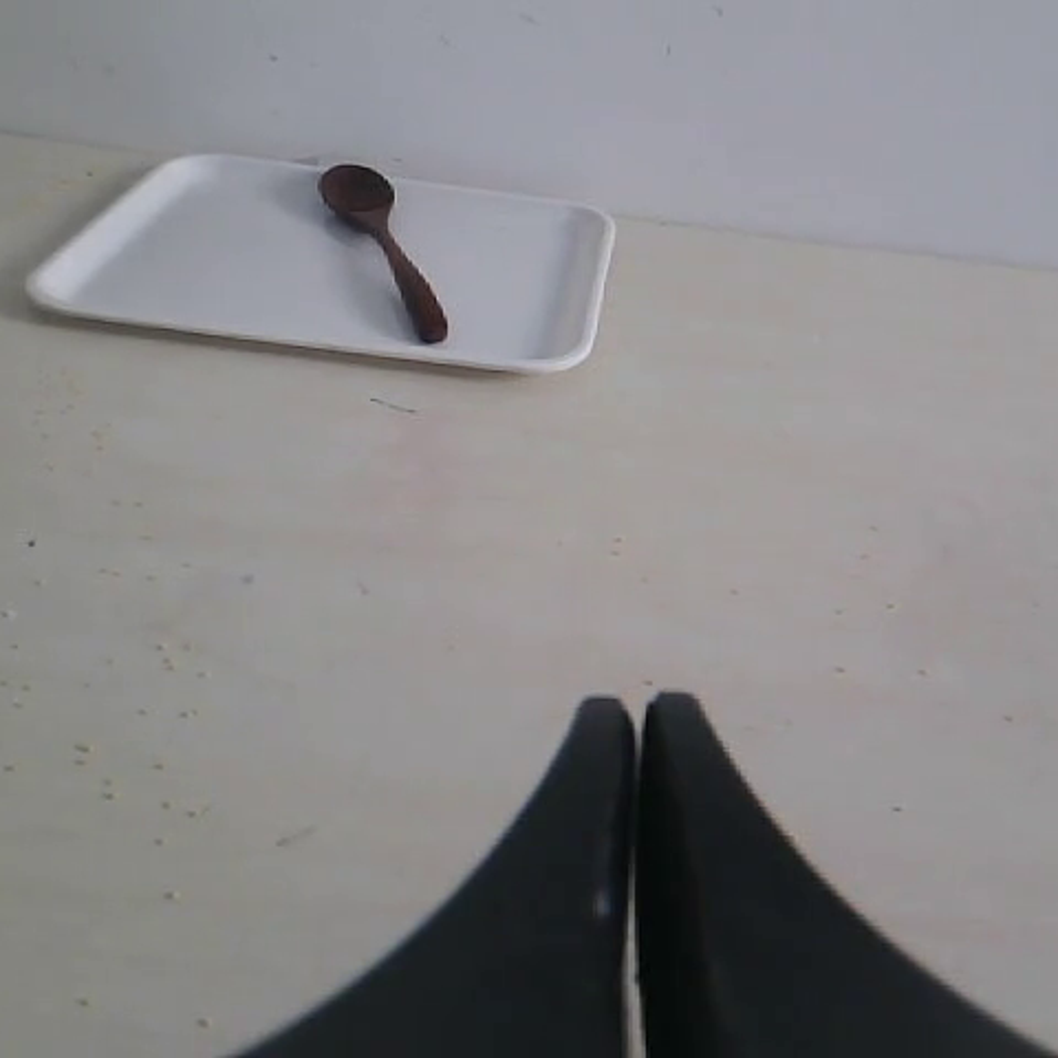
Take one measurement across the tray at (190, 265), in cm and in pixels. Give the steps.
True size ≈ 26.2 cm
Opposite edges: (88, 226), (603, 293)
Apparent size = sqrt((603 - 88)^2 + (293 - 226)^2) = 519 px
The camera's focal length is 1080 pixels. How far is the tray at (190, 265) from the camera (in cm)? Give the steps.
Distance = focal length * true size / apparent size = 1080 * 26.2 / 519 = 54.5 cm
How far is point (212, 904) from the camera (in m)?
0.283
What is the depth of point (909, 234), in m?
0.668
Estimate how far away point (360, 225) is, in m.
0.601
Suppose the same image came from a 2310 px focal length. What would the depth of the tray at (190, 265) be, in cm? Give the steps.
Distance = focal length * true size / apparent size = 2310 * 26.2 / 519 = 116.6 cm
